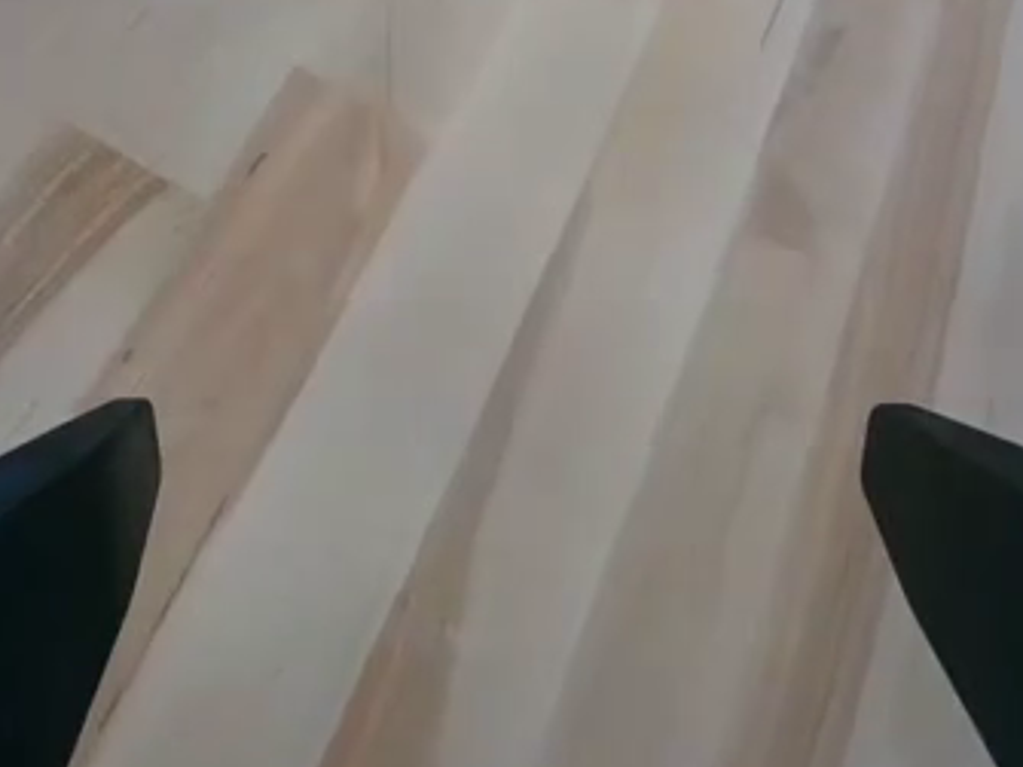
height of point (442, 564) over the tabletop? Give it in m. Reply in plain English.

It's 0.000 metres up.

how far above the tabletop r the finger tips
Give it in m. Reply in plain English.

I'd estimate 0.139 metres.

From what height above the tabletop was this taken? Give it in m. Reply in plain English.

The camera is at 0.242 metres.

